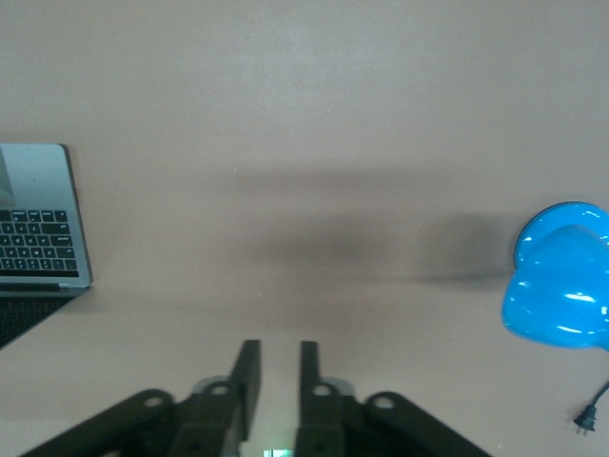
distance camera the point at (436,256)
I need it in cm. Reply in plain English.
Looking through the camera, the point at (436,256) is about 53.3 cm away.

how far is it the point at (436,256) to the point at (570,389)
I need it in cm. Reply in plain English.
Measured in 3D, the distance from the point at (436,256) to the point at (570,389) is 34.2 cm.

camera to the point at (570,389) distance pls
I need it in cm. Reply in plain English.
The point at (570,389) sits 60.3 cm from the camera.

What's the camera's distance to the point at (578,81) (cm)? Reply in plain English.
From the lens, the point at (578,81) is about 45.7 cm away.

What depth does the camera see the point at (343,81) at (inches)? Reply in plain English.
The camera sees the point at (343,81) at a depth of 18.2 in.

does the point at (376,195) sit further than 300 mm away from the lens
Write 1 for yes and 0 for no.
1

